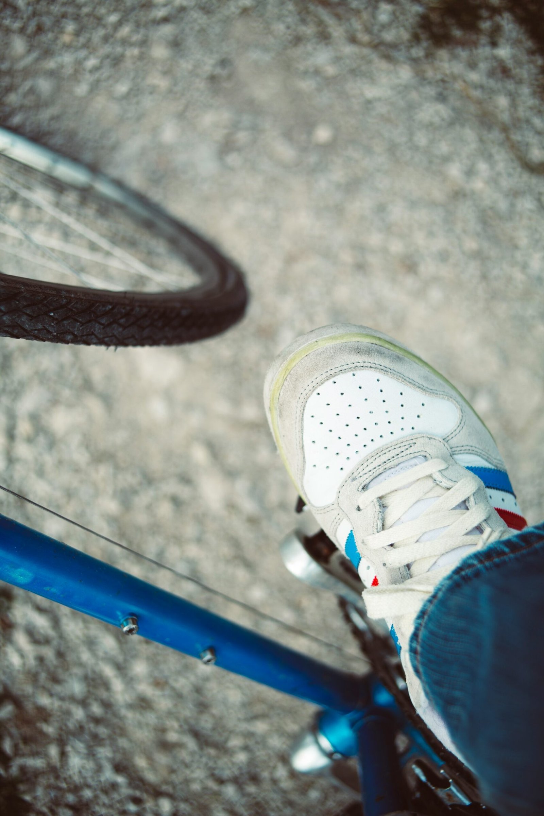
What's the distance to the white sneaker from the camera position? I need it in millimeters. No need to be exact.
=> 321 millimetres
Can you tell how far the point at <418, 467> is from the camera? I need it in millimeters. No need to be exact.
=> 308 millimetres
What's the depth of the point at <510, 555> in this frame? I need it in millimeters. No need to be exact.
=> 248 millimetres
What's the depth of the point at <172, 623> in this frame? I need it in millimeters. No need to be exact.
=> 295 millimetres
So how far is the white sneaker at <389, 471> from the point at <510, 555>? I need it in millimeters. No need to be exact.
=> 85 millimetres
